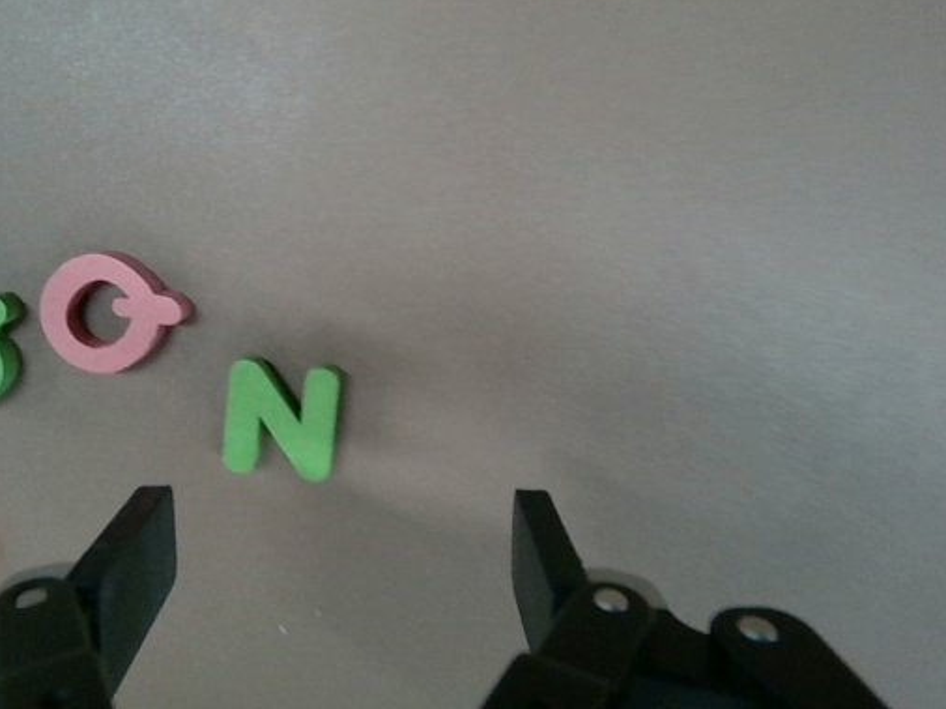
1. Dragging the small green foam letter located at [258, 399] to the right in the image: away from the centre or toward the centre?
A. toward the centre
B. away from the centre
A
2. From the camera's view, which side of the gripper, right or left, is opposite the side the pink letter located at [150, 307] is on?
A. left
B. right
B
